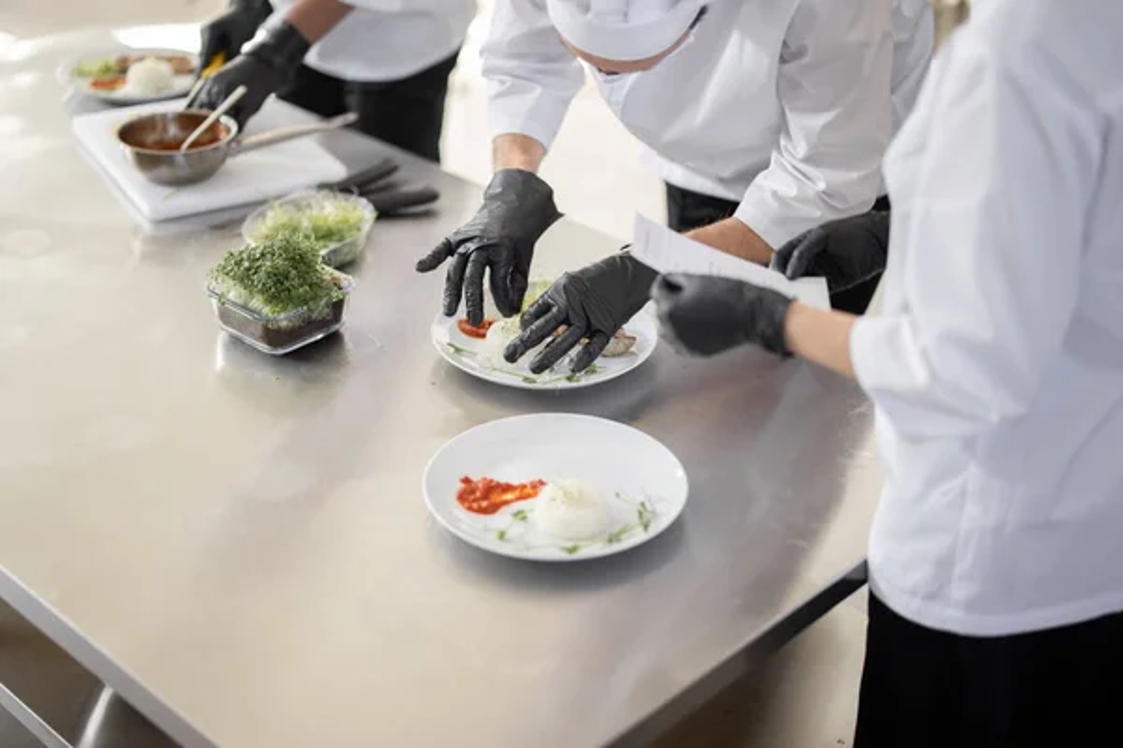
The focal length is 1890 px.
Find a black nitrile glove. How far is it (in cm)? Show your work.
Position in the image: (495, 245)
Opposite edges: (452, 315), (536, 176)
Apparent span = √((536 − 452)² + (315 − 176)²) = 162 px
True span ≈ 18.9 cm
Depth = focal length × true span / apparent span = 1890 × 18.9 / 162 = 220.5 cm
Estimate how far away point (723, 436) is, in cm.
202.3
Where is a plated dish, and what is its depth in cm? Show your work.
Position in the image: (554, 487)
Opposite edges: (423, 485), (687, 489)
Apparent span = √((687 − 423)² + (489 − 485)²) = 264 px
True span ≈ 26.4 cm
Depth = focal length × true span / apparent span = 1890 × 26.4 / 264 = 189.0 cm
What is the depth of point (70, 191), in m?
2.52
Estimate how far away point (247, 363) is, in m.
2.12
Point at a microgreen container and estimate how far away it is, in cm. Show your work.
Position in the image: (281, 324)
Opposite edges: (219, 324), (343, 316)
Apparent span = √((343 − 219)² + (324 − 316)²) = 124 px
True span ≈ 13.9 cm
Depth = focal length × true span / apparent span = 1890 × 13.9 / 124 = 211.9 cm
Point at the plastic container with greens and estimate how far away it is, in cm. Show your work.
Position in the image: (277, 294)
Opposite edges: (208, 288), (345, 300)
Apparent span = √((345 − 208)² + (300 − 288)²) = 138 px
True span ≈ 15.3 cm
Depth = focal length × true span / apparent span = 1890 × 15.3 / 138 = 209.5 cm
